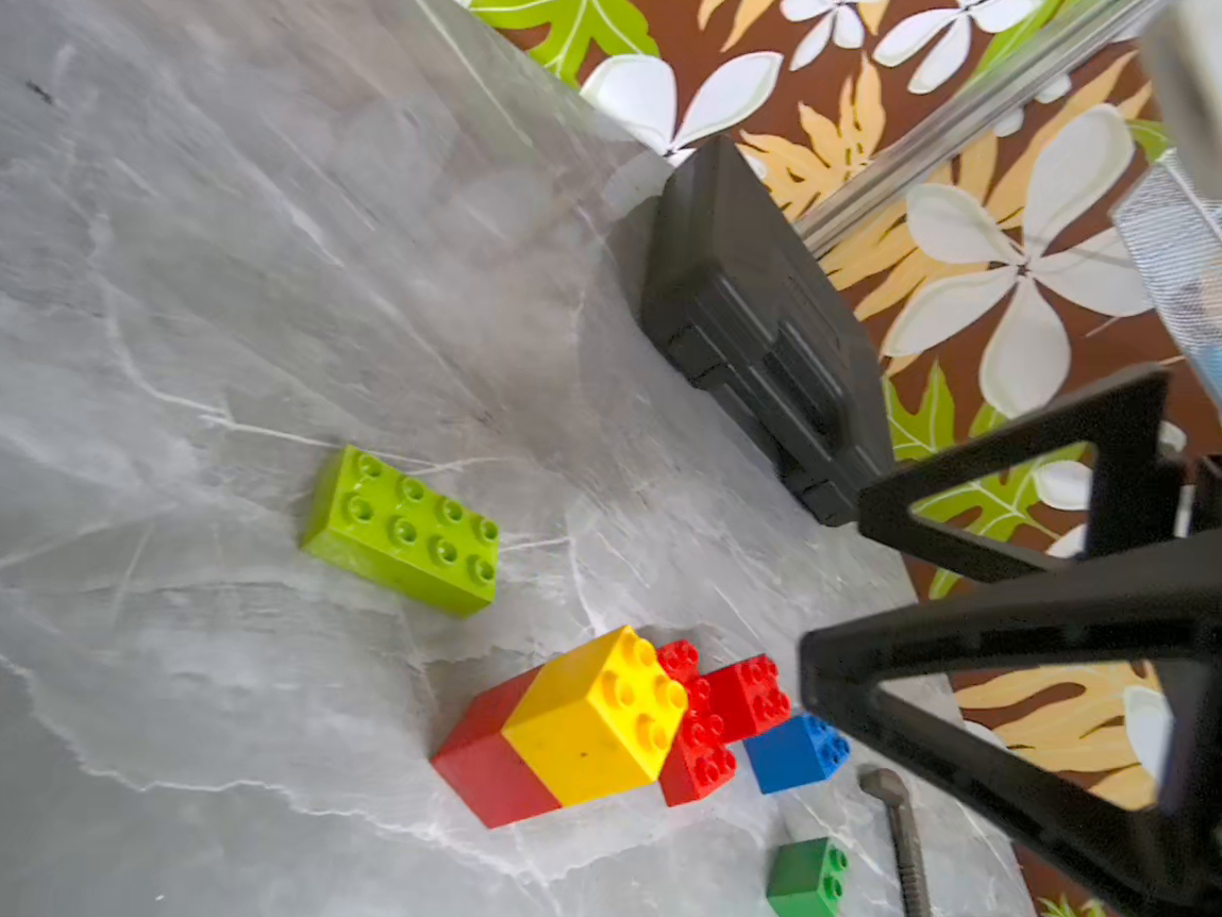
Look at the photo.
**Excluding the object nearer the right edge of the view, which one remains, the yellow brick near 592,724 or the lime brick near 387,530?**
The lime brick

**Which direction, right or left, should a viewer glance to move from the lime brick near 387,530 over to the yellow brick near 592,724 in this picture?**
Right

**Treated as a south-up map, would the yellow brick near 592,724 lie to the north of the lime brick near 387,530?**
Yes

